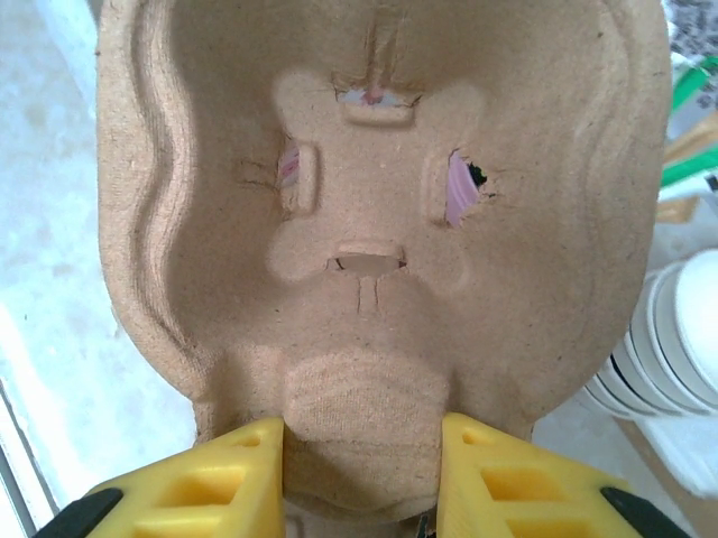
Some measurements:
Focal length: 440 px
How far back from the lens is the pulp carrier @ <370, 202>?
0.118 m.
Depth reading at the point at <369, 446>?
0.087 m.
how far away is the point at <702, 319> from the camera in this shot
0.225 m.
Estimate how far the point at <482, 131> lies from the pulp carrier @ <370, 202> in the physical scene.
0.033 m.
